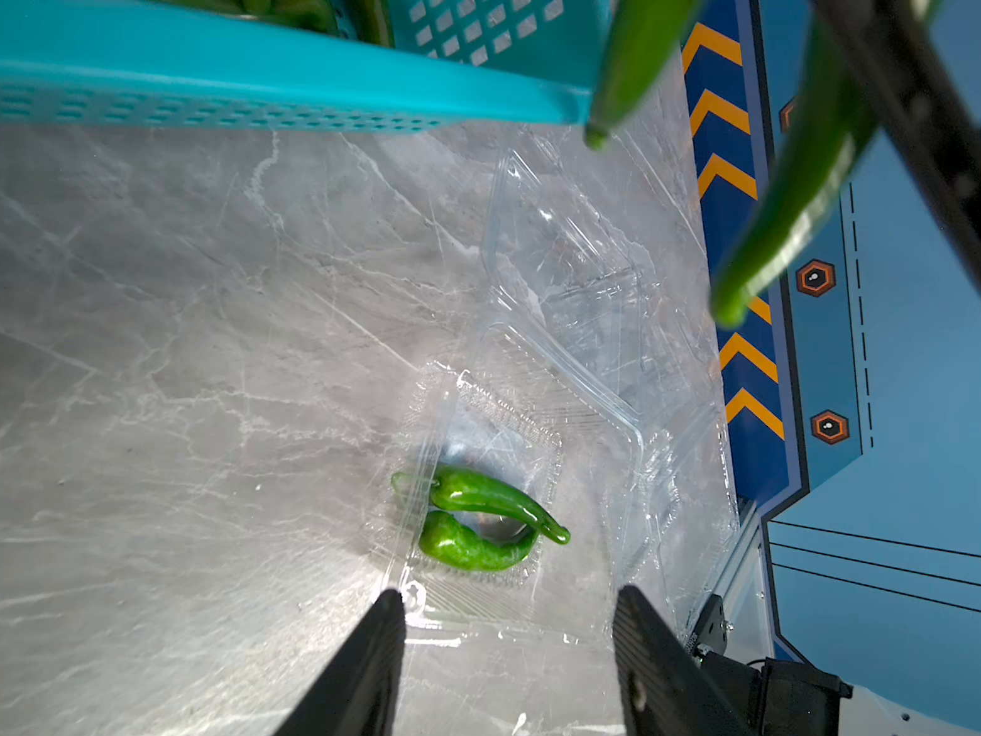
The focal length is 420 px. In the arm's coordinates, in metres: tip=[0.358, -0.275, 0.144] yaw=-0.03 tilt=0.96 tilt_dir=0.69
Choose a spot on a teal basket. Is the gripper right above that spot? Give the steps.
Teal basket: at (30, 61)
Spot straight below the gripper: (298, 519)
Offset right in the image: about -0.080 m
Offset up in the image: about 0.088 m
Image right, in the arm's axes = (cos(yaw), sin(yaw)) = (cos(-0.03), sin(-0.03)) = (1.000, -0.030)
Image up, in the arm's axes = (-sin(yaw), cos(yaw)) = (0.030, 1.000)
Move = offset right * image right + offset up * image up = -0.080 * (1.000, -0.030) + 0.088 * (0.030, 1.000) = (-0.077, 0.090) m
New position = tip + move = (0.358, -0.275) + (-0.077, 0.090) = (0.281, -0.185) m
Length of the move = sqrt((-0.077)^2 + 0.090^2) = 0.118 m
Lined up (within 0.02 m)? 0.118 >= 0.02, so no
